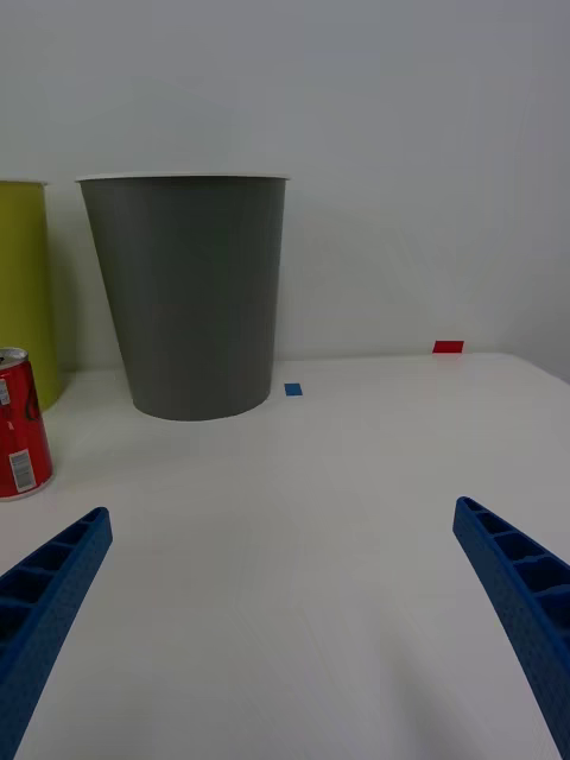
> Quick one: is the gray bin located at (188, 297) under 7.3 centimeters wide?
No.
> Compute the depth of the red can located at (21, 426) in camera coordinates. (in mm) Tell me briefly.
Along the camera's viewing axis, the red can located at (21, 426) is 332 millimeters out.
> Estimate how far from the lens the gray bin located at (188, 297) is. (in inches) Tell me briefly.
The gray bin located at (188, 297) has a depth from the camera of 16.4 inches.
